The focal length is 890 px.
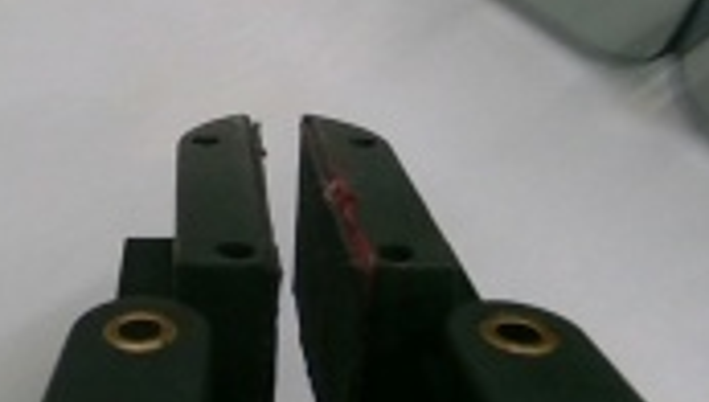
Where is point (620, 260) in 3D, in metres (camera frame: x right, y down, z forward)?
(0.043, 0.010, 0.159)

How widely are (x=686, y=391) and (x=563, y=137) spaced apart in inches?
1.96

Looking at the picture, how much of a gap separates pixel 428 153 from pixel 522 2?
4.5 centimetres

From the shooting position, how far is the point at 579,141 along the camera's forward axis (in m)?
0.173

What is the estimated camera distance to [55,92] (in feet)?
0.537

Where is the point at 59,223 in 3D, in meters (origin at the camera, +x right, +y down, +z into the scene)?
(-0.051, 0.004, 0.147)

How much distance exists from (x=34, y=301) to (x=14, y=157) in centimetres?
3.0

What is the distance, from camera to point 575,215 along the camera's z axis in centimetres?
16.3

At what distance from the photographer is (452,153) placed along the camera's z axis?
168mm

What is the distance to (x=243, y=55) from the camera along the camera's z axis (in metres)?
0.176

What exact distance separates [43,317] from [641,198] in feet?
0.344

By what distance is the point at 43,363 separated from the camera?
0.133 meters

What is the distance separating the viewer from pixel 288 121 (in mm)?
167

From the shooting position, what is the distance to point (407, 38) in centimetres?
18.4

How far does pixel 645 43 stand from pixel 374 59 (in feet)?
0.163

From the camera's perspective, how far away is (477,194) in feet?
0.534

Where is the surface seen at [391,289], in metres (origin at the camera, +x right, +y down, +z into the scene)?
(0.003, 0.007, 0.077)
